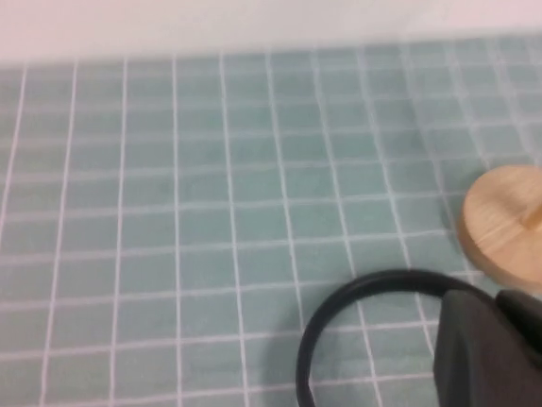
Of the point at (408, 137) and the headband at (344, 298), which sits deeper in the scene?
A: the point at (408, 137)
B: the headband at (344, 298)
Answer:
A
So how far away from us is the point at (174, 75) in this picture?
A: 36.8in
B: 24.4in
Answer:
B
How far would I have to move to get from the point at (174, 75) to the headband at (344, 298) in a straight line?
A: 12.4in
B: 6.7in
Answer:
A
